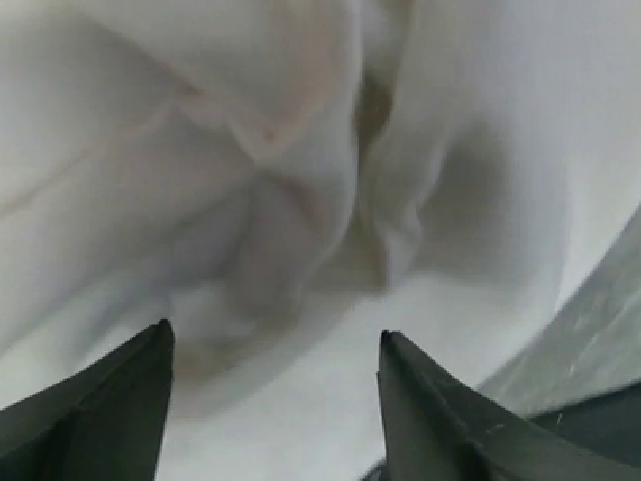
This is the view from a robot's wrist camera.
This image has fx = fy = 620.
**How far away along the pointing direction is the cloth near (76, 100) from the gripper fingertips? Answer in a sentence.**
I'd say 13 mm.

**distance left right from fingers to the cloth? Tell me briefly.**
Best guess: 35 mm left.

